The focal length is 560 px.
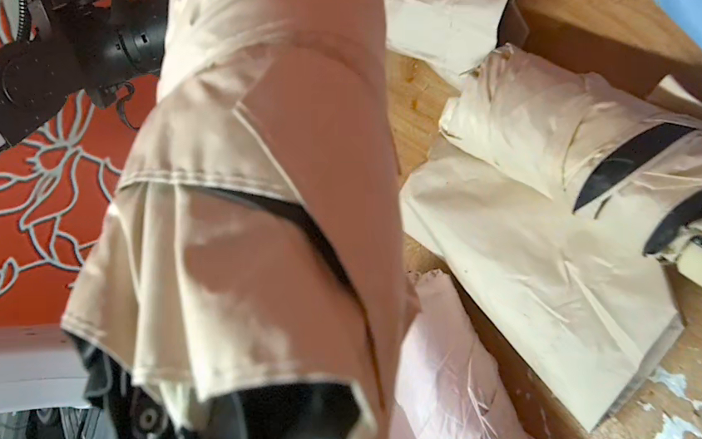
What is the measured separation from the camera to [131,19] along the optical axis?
398 mm

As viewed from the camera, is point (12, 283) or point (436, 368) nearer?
point (436, 368)

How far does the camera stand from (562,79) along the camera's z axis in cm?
30.1

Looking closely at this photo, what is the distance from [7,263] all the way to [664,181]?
0.743m

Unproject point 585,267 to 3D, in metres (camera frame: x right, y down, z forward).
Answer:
(0.115, 0.021, 0.308)

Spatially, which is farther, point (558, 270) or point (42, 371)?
point (42, 371)

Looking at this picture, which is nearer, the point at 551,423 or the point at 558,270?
the point at 558,270

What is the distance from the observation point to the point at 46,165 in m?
0.664

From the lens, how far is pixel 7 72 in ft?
1.156

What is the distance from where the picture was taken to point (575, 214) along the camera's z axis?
28.9cm

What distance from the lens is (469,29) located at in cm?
33.3

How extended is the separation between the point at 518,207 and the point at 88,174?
1.901 ft

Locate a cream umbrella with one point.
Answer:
(265, 74)

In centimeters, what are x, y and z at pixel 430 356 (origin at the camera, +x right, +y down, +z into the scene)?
(4.2, 7.2, 34.2)

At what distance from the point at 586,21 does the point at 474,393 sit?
8.01 inches

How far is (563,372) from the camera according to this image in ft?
1.024

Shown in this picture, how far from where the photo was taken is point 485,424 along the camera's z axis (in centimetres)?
32.0

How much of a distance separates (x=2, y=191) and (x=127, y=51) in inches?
14.70
